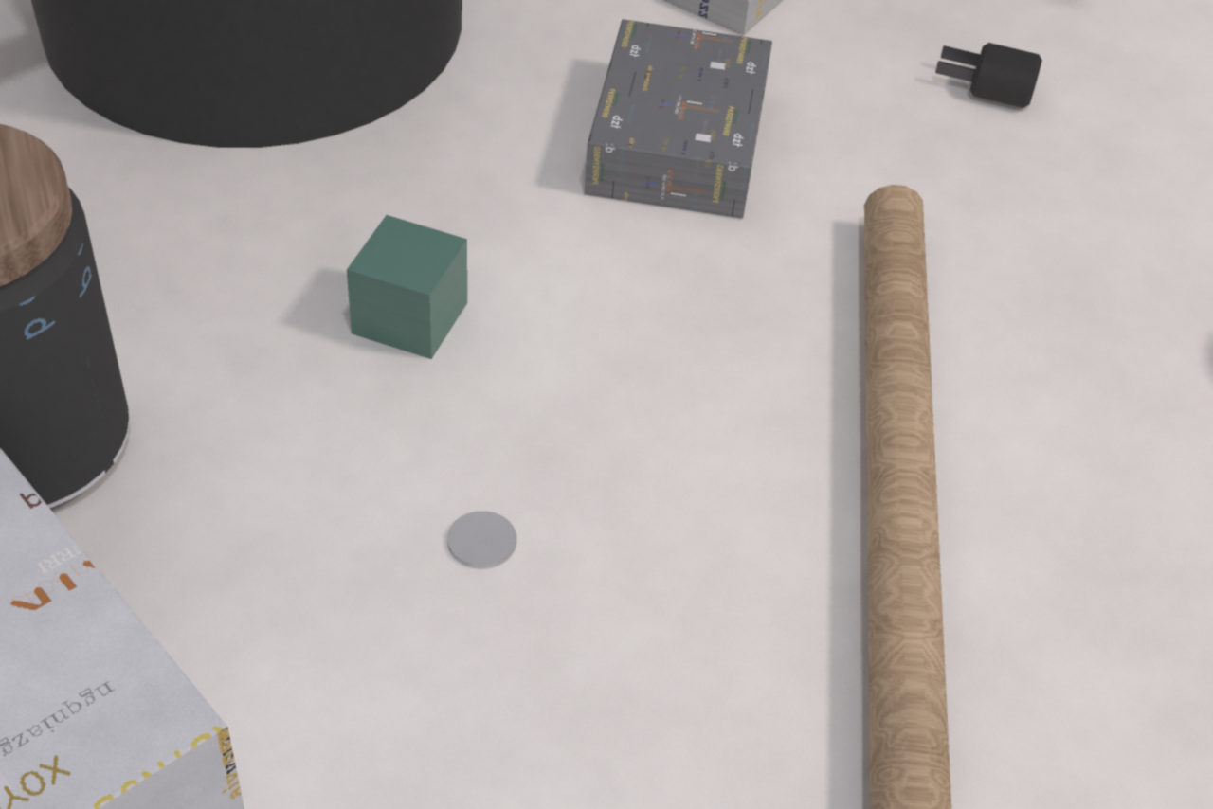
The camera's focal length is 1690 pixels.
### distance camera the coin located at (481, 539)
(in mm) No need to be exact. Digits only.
592

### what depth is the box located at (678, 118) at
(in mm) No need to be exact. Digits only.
715

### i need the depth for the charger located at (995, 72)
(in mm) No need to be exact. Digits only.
770

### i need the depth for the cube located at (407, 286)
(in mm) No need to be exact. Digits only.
629

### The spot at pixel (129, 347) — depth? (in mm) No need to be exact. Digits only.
647

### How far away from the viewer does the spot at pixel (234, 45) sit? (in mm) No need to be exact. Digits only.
691

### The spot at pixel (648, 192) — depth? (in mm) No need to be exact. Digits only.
715

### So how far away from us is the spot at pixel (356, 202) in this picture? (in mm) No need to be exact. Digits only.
711

